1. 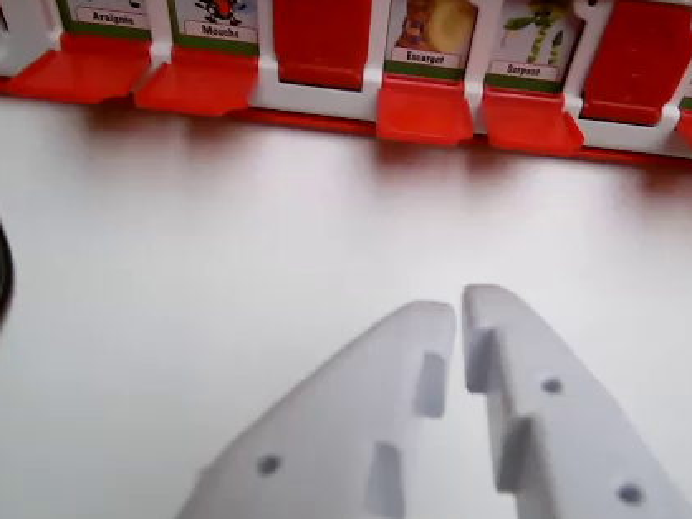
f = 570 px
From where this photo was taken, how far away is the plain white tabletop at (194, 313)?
About 19.4 cm

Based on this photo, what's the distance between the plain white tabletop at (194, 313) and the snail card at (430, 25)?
About 11.8 cm

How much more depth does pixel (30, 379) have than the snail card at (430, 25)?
About 2.6 cm

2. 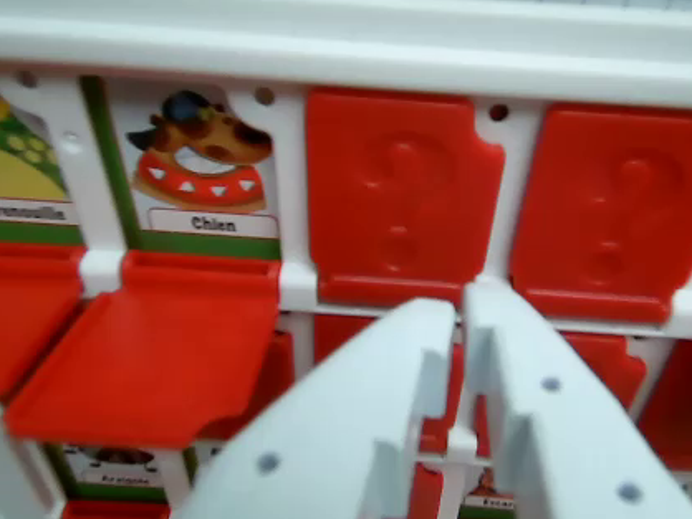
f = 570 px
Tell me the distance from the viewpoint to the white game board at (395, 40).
About 7.0 cm

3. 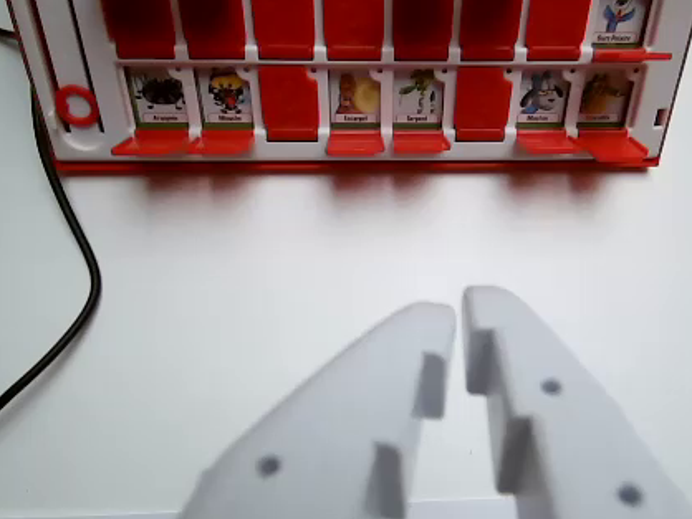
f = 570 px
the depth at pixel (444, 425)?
About 26.7 cm

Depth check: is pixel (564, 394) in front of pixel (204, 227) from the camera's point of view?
Yes

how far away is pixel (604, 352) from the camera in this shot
About 27.3 cm

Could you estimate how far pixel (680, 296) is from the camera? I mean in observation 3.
About 28.0 cm

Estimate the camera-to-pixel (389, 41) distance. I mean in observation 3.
About 26.2 cm

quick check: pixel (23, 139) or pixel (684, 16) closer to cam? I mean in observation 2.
Pixel (684, 16)

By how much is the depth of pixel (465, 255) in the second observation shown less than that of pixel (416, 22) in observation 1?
8.1 cm

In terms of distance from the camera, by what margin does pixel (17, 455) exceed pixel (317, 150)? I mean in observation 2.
About 5.1 cm

